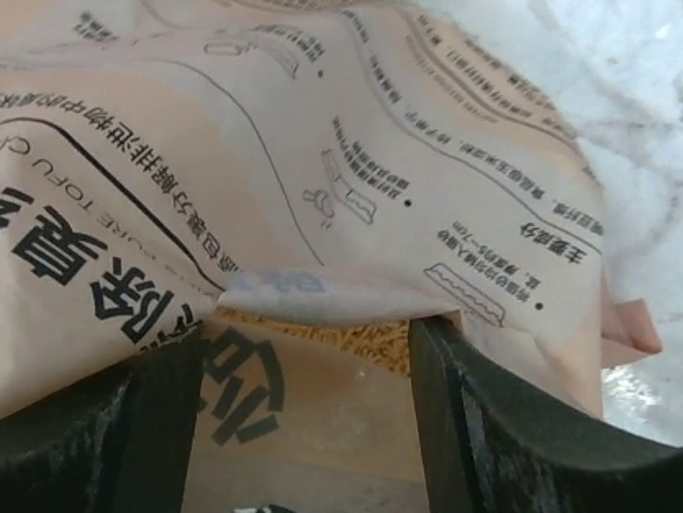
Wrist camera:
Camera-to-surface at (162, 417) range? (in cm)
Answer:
11.2
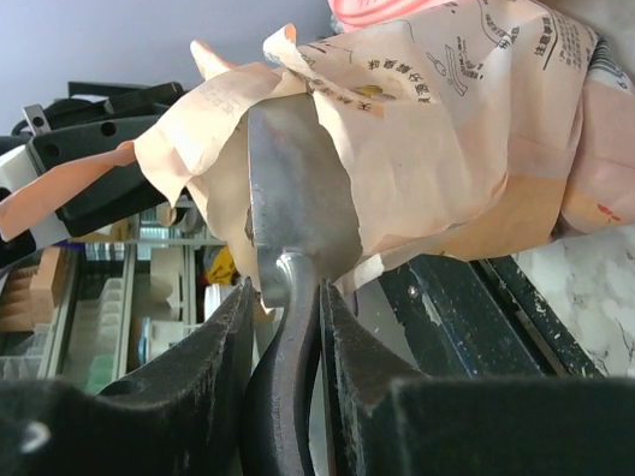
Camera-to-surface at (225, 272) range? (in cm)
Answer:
267.2
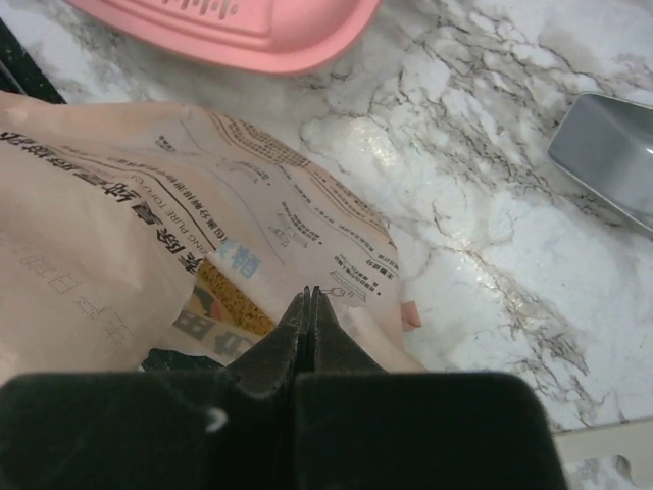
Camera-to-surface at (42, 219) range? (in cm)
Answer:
13.4
